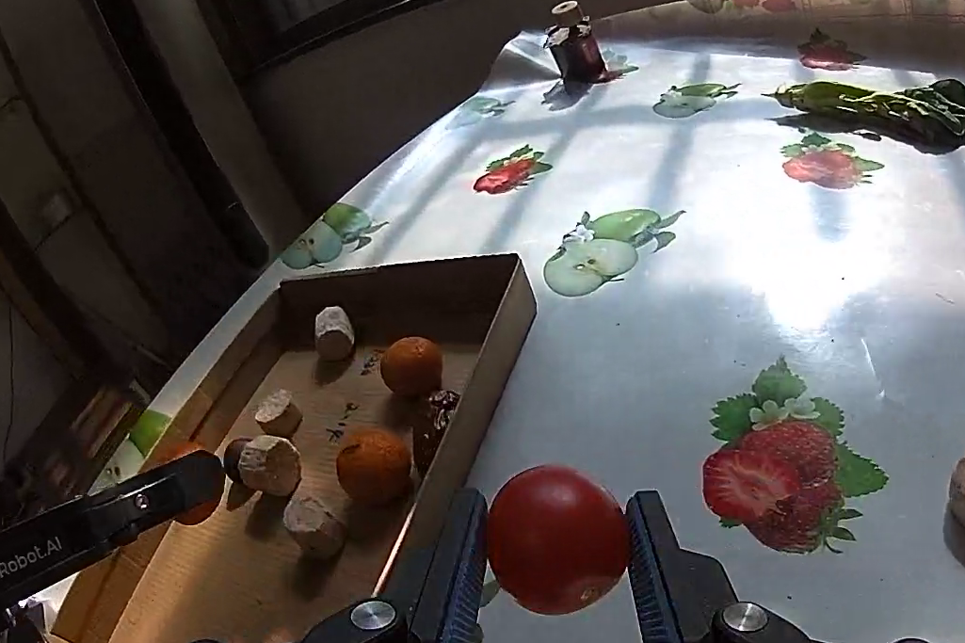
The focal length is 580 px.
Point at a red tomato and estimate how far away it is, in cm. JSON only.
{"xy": [556, 535], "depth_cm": 10.6}
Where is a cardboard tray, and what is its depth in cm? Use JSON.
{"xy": [232, 577], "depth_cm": 25.0}
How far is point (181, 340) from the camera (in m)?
1.868
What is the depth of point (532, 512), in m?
0.109
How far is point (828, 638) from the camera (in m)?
0.162
